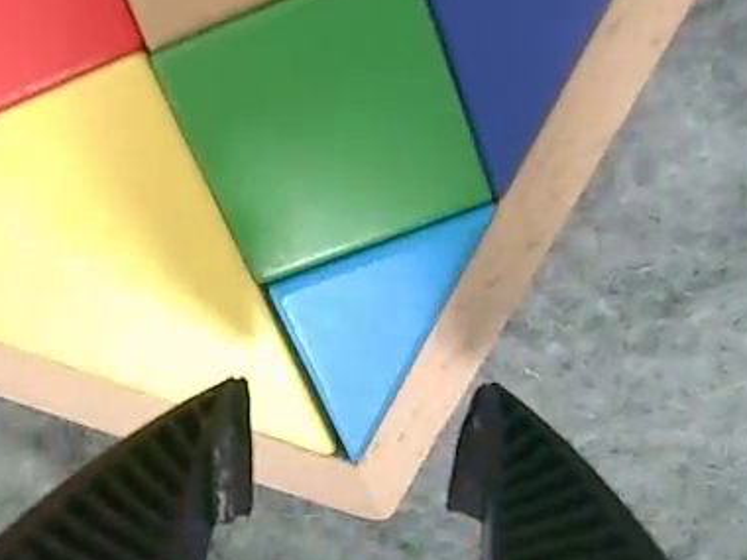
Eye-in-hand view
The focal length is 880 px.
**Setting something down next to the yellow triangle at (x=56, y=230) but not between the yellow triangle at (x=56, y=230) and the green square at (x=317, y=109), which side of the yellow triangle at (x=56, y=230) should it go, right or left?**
left

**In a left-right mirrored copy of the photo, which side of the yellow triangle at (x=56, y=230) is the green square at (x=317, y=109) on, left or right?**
left

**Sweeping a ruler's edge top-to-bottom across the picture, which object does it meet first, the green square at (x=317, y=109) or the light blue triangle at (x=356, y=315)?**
the green square

